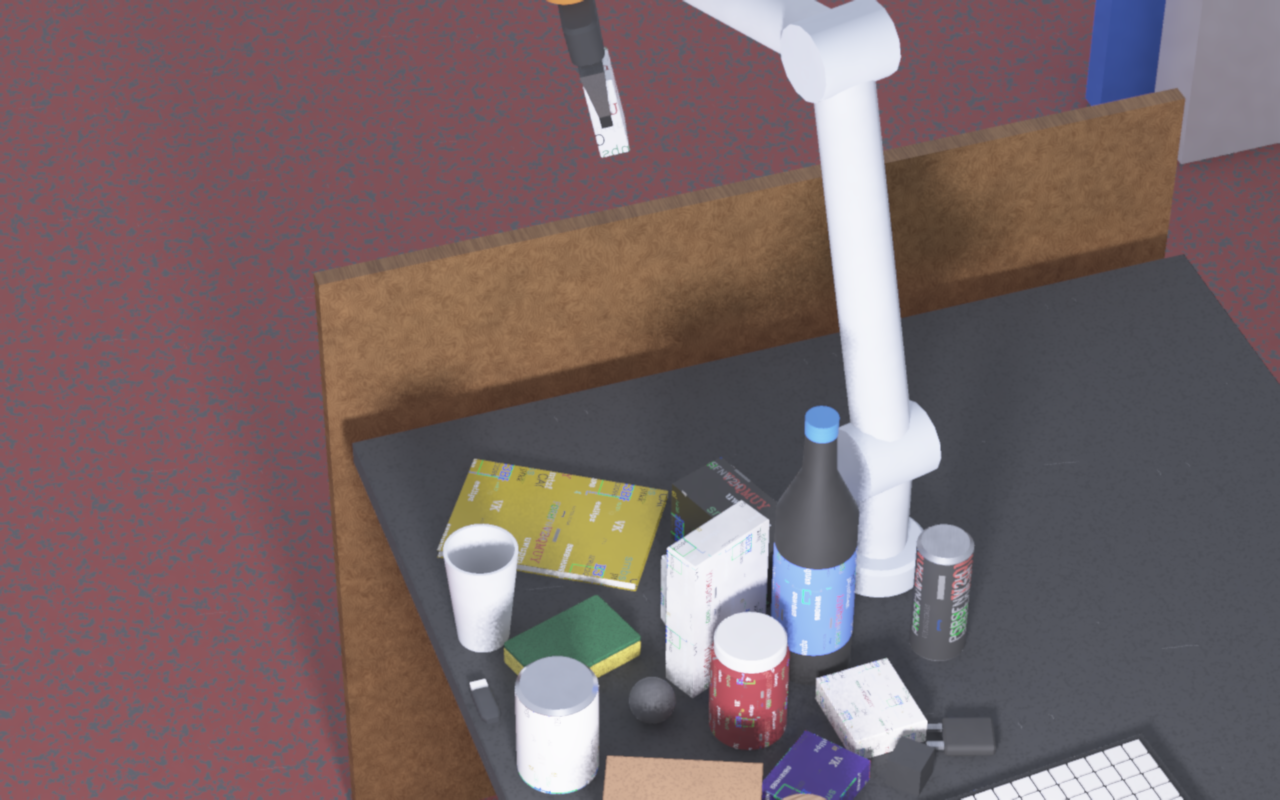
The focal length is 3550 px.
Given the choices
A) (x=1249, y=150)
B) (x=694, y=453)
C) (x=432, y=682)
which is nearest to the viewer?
(x=694, y=453)

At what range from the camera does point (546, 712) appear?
3.134 meters

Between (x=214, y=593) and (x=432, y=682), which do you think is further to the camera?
(x=214, y=593)

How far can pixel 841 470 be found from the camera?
333.3 cm

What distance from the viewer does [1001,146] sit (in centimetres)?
368.0

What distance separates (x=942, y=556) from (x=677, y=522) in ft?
0.999

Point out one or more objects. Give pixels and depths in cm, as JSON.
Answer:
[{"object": "jar", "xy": [749, 681], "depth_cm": 318.0}, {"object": "sponge", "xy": [577, 639], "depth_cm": 331.7}]

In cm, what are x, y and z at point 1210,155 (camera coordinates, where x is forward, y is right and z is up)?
(495.2, 79.6, 34.1)

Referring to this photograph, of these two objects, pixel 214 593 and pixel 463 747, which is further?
pixel 214 593

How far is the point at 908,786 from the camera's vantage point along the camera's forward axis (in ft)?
10.511

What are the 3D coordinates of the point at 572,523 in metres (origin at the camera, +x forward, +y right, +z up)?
(3.458, -0.066, -0.120)

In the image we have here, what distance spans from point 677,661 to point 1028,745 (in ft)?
1.087

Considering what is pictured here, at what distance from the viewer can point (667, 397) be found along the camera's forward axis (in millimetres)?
3612

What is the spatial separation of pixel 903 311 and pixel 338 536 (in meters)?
0.646

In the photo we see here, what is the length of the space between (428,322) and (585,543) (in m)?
0.300

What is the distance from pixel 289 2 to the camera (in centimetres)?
523.2

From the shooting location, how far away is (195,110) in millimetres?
5033

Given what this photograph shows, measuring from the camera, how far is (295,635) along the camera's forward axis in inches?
167.39
